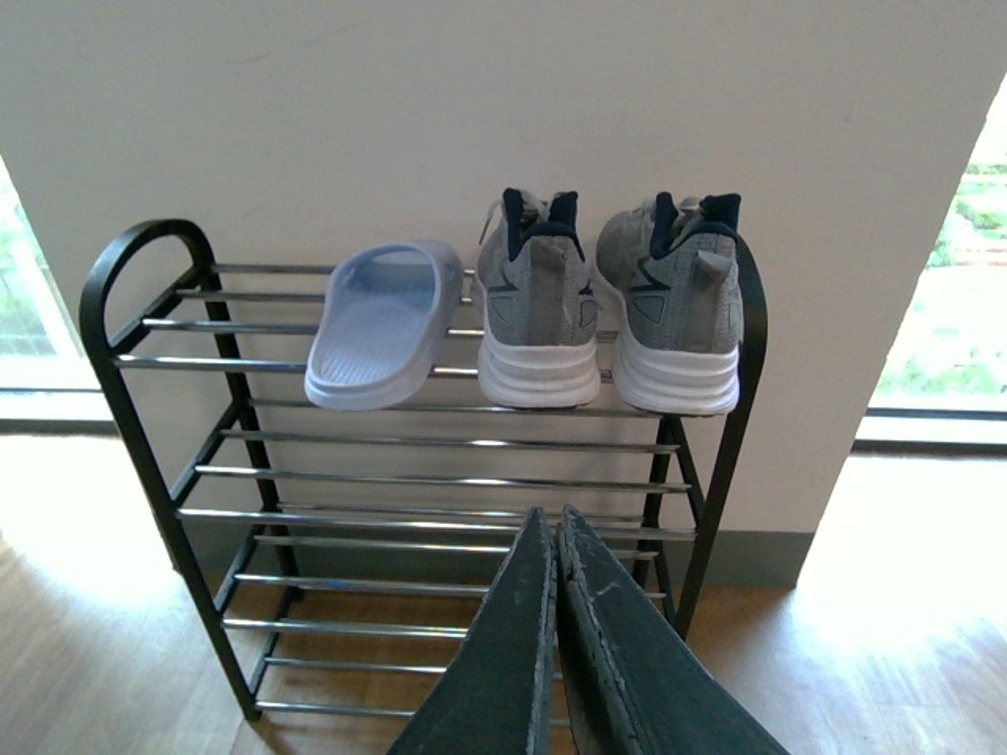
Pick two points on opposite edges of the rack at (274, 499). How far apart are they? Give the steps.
Real size ≈ 49.5 cm
Edges: (136, 465), (727, 492)
Size in pixels = √((727 - 136)² + (492 - 465)²) = 592 px
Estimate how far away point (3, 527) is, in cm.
105.3
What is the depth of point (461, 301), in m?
0.548
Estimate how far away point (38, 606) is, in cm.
91.6
